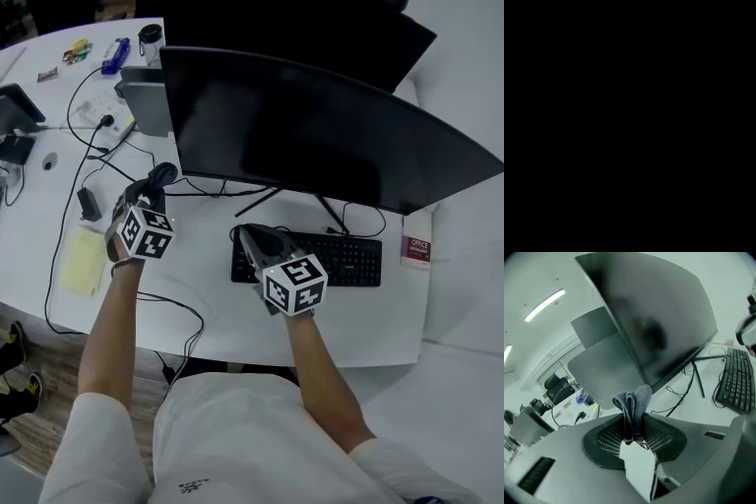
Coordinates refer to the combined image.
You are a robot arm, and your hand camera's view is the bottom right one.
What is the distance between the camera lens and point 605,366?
0.709 ft

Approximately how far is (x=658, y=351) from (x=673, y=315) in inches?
4.31

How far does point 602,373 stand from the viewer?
226 millimetres

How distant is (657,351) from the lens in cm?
14.7

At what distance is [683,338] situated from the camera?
0.534 ft

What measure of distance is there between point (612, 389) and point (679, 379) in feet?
0.901

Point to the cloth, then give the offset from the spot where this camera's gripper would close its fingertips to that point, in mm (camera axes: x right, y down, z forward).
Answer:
(633, 402), offset (-5, -16, -4)

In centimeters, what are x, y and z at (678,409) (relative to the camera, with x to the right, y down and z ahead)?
(14.6, 9.8, 19.4)

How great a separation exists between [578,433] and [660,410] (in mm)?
237

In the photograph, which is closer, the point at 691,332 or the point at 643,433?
the point at 643,433

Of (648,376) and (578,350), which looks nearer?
(648,376)

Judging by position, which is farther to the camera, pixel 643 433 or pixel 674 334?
pixel 674 334

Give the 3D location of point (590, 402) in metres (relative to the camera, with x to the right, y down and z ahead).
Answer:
(-0.249, 0.153, 0.425)

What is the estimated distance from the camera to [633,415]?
10.2 centimetres

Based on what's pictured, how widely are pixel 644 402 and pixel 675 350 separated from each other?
15.4cm

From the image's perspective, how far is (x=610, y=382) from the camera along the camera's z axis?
0.247m

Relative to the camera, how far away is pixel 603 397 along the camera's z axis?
0.281 m

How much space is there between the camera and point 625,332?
0.117m
